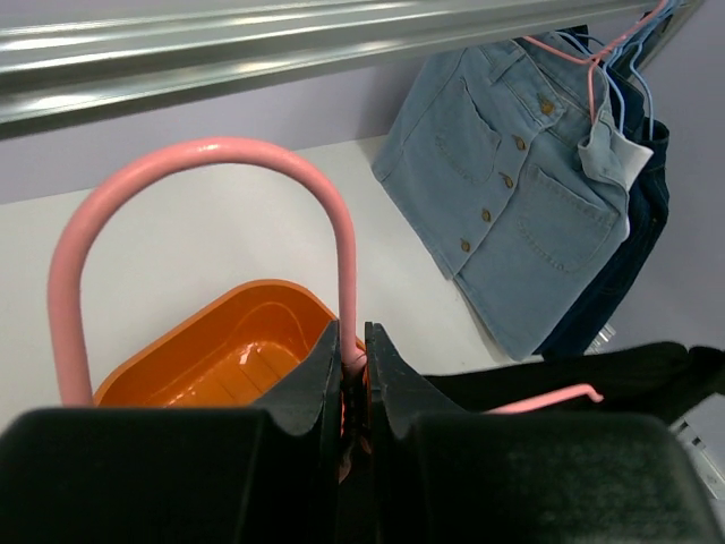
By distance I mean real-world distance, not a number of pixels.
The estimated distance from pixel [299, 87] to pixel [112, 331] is 49 cm.
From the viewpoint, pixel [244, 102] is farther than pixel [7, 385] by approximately 18 cm.
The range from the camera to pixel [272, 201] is 80 cm.
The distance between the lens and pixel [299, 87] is 75 cm.
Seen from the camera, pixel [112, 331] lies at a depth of 60 cm.
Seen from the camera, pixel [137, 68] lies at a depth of 18 cm.
